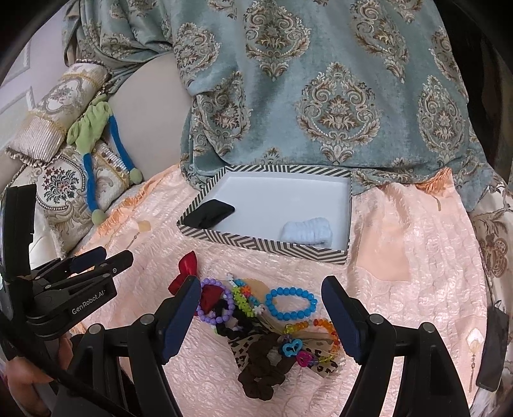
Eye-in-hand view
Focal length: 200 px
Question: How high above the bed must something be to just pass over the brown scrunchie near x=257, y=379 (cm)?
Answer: approximately 2.6 cm

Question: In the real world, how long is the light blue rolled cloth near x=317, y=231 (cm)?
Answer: approximately 7.9 cm

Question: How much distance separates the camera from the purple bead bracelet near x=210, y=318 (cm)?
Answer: approximately 24.5 cm

